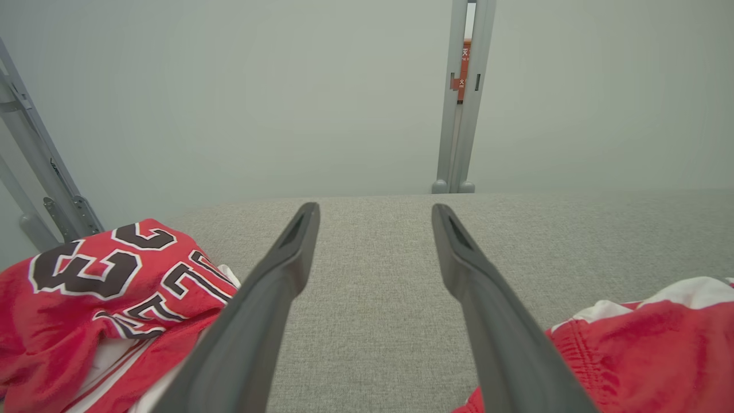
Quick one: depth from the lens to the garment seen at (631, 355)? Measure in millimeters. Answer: 149 millimeters
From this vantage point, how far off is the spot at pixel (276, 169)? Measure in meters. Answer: 0.716 meters
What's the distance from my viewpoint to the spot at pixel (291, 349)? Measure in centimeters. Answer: 21.1 centimeters
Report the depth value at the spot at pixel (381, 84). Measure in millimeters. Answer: 616 millimeters
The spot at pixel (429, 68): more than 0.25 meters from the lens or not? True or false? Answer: True
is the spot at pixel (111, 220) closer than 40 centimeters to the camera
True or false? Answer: False
